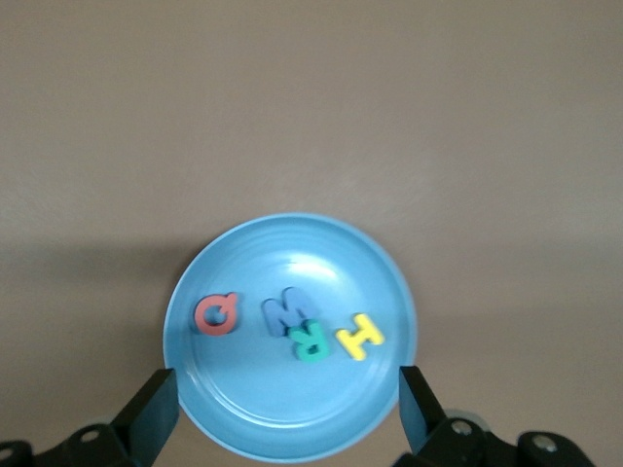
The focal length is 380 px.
<question>Find out if the spot at 286,342 is farther than 69 centimeters from the camera</question>
<answer>nope</answer>
<question>Find out if the spot at 232,47 is farther than 70 centimeters from the camera</question>
<answer>nope</answer>
<question>Find out if the spot at 318,401 is farther than 20 centimeters from the camera</question>
<answer>yep</answer>
<question>Find out if the spot at 353,385 is farther than 50 centimeters from the camera</question>
<answer>nope</answer>
<question>Find out if the spot at 312,170 is farther than 20 centimeters from the camera</question>
<answer>yep</answer>
<question>Find out if the spot at 598,290 is farther than 20 centimeters from the camera</question>
<answer>yep</answer>
<question>How far from the camera would you say the spot at 428,21 is?</question>
<answer>Estimated at 33.6 centimeters.</answer>
